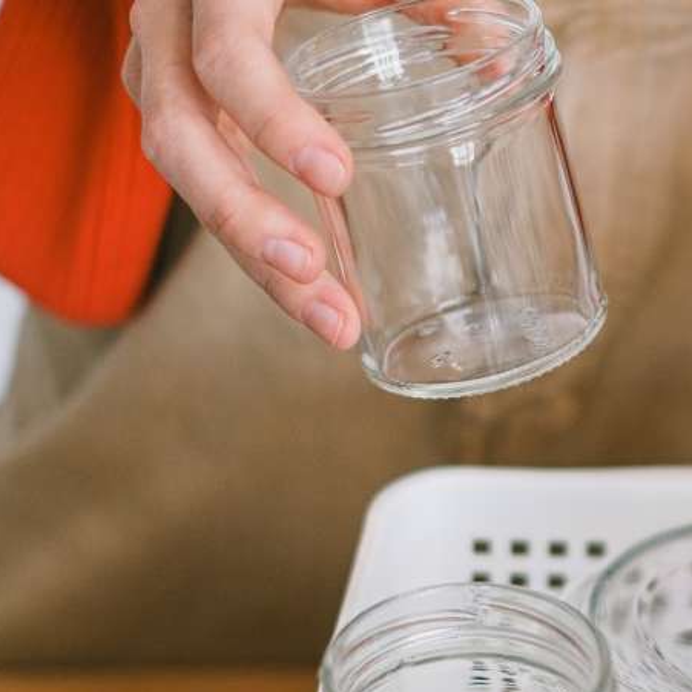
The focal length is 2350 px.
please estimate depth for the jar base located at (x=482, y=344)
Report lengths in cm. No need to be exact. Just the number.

65

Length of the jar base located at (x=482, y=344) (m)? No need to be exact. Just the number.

0.07

